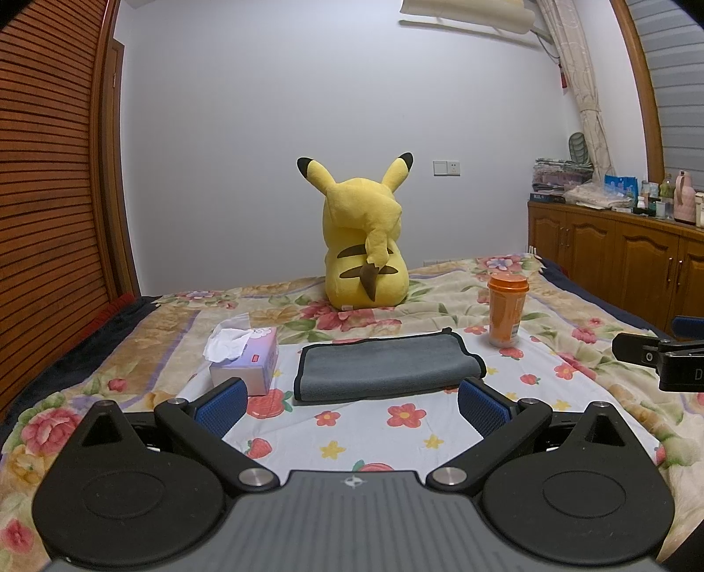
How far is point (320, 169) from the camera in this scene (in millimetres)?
952

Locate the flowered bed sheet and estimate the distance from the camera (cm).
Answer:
(374,436), 40.4 cm

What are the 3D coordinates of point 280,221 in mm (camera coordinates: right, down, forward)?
(-439, -482, 1809)

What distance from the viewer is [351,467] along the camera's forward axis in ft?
1.15

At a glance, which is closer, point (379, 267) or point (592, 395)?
point (592, 395)

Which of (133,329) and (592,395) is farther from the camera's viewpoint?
(133,329)

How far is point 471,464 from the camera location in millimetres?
63

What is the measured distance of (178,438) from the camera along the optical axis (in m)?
0.07

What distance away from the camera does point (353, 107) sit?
5.396 ft

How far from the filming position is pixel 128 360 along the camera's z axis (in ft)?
1.96

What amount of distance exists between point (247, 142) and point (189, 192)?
45.1 cm

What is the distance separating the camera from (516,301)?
0.57 metres

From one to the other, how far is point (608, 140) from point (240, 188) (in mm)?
2273

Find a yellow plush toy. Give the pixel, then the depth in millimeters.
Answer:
(365, 247), 873 millimeters

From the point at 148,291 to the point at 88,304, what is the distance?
1.28 metres

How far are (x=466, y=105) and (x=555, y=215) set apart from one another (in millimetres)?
872

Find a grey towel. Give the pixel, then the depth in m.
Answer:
(383, 366), 0.551 m

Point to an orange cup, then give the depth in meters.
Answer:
(506, 310), 0.578 meters

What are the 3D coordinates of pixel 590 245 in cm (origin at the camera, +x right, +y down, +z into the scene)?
(124.8, -31.8, 139.8)

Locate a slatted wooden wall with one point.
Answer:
(49,176)

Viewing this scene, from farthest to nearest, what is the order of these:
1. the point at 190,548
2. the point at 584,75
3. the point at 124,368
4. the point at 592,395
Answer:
the point at 584,75 → the point at 124,368 → the point at 592,395 → the point at 190,548

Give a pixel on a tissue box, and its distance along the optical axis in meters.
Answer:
(247, 359), 0.501 meters

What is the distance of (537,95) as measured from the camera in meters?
1.67
